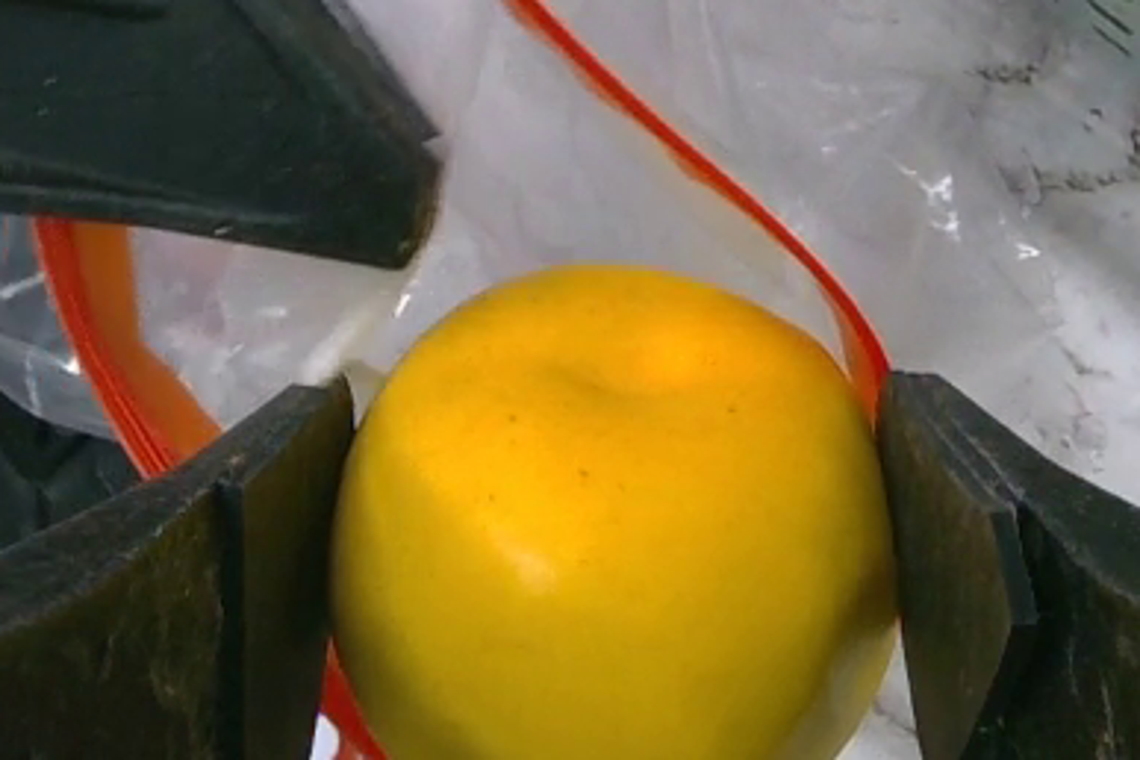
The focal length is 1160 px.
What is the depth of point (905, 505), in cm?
13.4
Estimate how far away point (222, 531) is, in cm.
10.1
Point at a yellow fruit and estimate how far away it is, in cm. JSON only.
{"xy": [614, 534], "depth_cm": 11.4}
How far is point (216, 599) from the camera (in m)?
0.099
